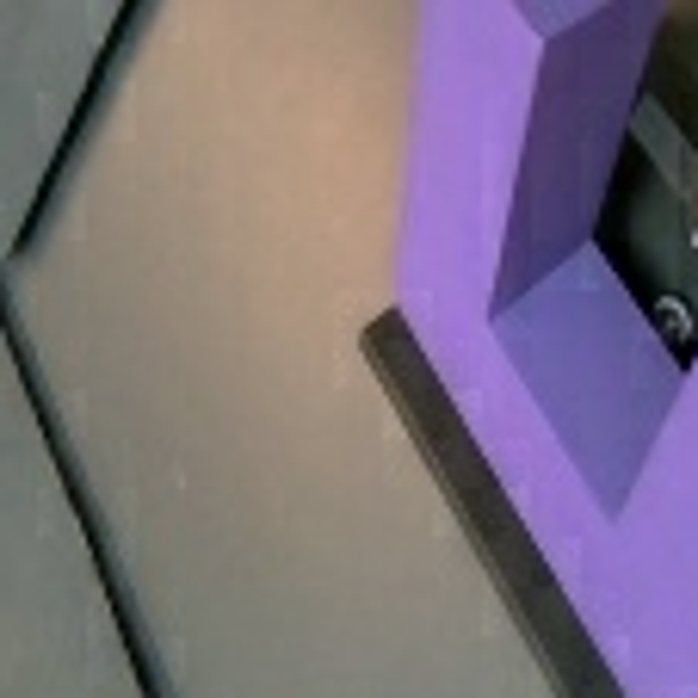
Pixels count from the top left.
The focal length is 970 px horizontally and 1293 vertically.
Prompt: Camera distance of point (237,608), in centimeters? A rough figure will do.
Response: 32 centimeters.

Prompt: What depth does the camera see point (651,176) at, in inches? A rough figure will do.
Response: 9 inches.

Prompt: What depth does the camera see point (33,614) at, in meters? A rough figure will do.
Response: 0.35 meters.

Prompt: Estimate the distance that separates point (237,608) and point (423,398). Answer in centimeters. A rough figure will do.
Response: 12 centimeters.

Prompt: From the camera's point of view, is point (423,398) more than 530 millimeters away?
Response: No.

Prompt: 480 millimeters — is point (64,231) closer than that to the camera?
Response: Yes.

